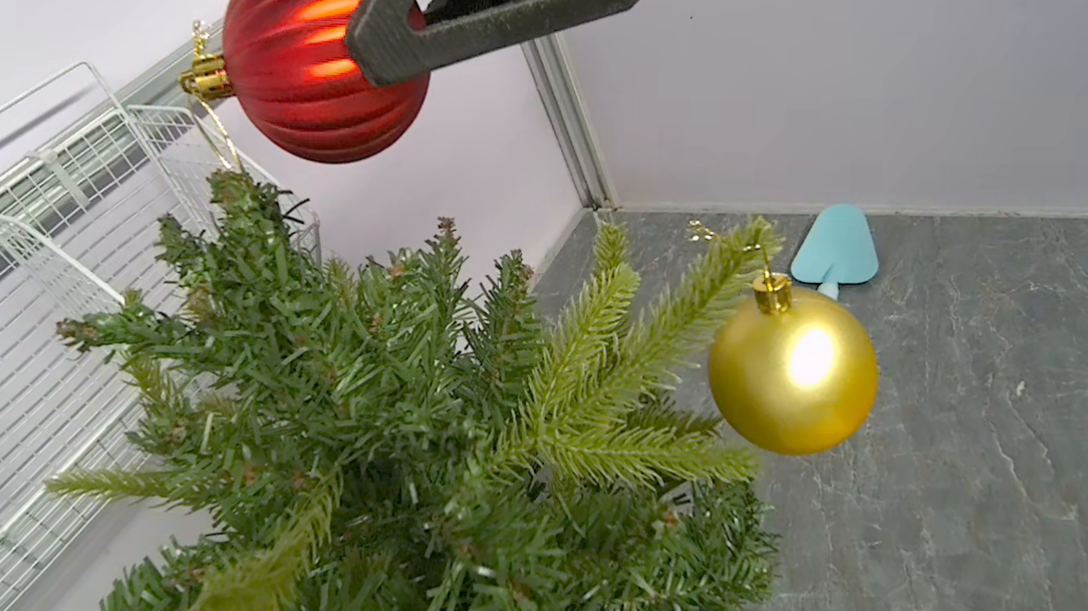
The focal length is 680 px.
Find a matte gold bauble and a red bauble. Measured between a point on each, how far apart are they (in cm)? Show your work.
Matte gold bauble: at (794, 362), depth ≈ 23.5 cm
Red bauble: at (326, 115), depth ≈ 17.4 cm
Difference in the image plane ≈ 16.1 cm
Depth difference = 23.5 − 17.4 = 6.1 cm
Distance = √(difference in the image plane² + depth difference²) = √(16.1² + 6.1²) = 17.2 cm
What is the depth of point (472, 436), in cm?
25.6
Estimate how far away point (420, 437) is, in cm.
24.2
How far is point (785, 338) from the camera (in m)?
0.237
